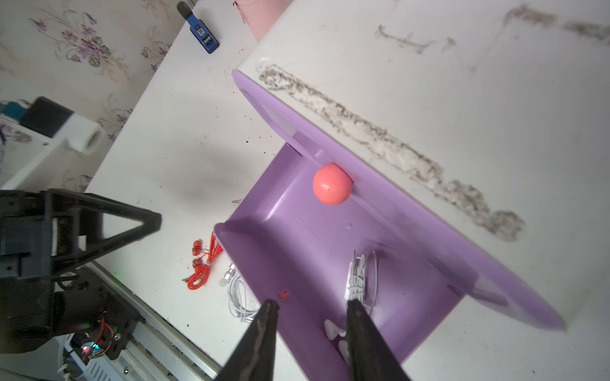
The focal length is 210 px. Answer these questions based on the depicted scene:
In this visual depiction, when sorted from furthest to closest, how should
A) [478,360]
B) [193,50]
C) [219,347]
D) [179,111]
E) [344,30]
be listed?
[193,50] → [179,111] → [219,347] → [478,360] → [344,30]

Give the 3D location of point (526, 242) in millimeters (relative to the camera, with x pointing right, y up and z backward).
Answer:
(67, -15, -65)

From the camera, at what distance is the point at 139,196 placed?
1.504ft

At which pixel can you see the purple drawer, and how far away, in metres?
[296, 238], 0.259 metres

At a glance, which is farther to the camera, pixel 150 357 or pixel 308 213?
pixel 150 357

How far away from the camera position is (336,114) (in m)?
0.100

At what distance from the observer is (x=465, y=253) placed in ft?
0.236

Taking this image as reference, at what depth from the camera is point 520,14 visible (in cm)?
8.5

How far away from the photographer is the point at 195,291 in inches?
13.71

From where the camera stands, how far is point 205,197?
403 mm

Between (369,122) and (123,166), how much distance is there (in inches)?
24.55

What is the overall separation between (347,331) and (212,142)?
1.425ft

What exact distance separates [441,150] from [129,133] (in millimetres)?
694

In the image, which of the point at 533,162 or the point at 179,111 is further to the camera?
the point at 179,111

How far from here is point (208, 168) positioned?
0.424 meters

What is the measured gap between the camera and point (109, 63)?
1.819 ft

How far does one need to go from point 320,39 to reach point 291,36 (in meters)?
0.020

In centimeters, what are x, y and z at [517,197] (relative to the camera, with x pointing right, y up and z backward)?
(6.8, -0.2, -6.9)
